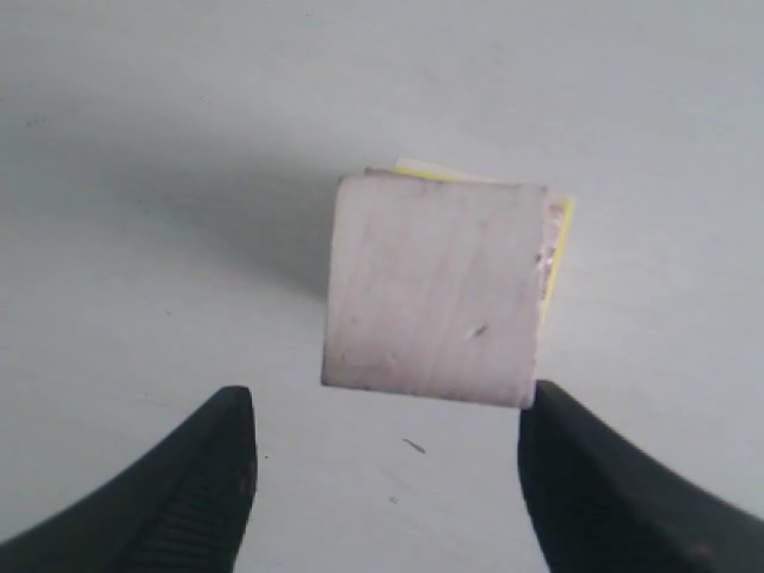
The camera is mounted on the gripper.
Please estimate the fingertips' distance from the small pale wood cube seen at (433,315). Report lengths in millimeters.
31 mm.
